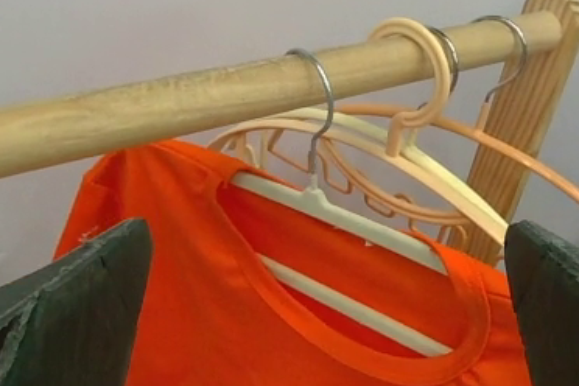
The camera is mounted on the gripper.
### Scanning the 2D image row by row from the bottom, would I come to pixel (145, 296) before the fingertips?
Yes.

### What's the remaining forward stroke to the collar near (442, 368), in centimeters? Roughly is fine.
4 centimeters from the fingertips.

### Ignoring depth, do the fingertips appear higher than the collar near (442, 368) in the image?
Yes.

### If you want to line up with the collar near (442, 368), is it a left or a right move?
That's right.

